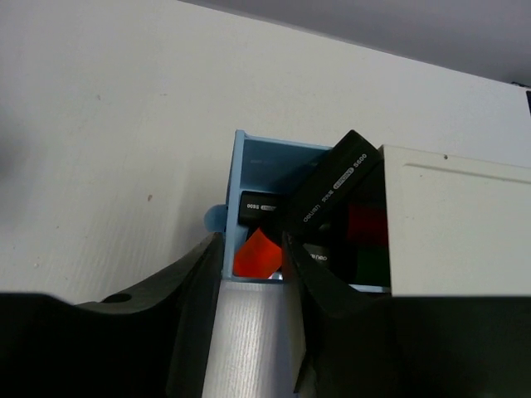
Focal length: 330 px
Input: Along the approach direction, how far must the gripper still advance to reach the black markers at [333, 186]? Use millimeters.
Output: 32 millimeters or so.
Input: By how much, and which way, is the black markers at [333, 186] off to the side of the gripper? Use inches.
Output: 1.6 inches to the right, roughly.
